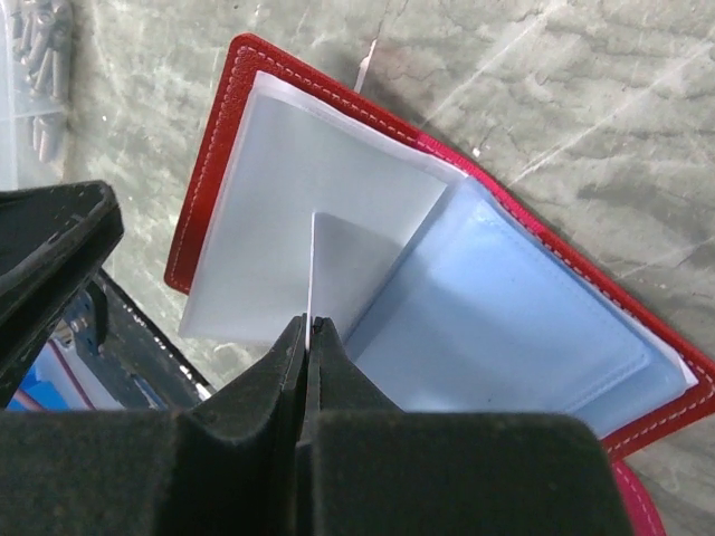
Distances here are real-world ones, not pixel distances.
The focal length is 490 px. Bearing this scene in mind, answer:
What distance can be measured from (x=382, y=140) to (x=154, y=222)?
17.1 cm

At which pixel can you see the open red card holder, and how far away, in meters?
[223, 156], 0.145 meters

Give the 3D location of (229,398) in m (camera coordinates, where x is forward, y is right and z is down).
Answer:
(0.083, -0.022, 0.022)

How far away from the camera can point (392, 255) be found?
6.26 inches

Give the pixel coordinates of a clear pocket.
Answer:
(518, 324)

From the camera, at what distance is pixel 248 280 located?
0.544 ft

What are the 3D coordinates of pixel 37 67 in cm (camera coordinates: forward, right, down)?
(24.0, -16.6, -10.4)

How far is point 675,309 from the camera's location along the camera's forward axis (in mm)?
121

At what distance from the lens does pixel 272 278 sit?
166mm

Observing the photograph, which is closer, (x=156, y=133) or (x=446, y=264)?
(x=446, y=264)

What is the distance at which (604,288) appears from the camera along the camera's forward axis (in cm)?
12.6

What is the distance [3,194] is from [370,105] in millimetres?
114

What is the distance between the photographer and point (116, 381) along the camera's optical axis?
14.93 inches

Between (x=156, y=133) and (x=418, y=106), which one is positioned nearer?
(x=418, y=106)

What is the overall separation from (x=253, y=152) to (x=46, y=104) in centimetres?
19.8

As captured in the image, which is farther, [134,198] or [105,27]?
[134,198]

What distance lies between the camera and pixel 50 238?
138 millimetres

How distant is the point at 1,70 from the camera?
22.5 centimetres

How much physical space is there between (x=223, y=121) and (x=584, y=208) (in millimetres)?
101
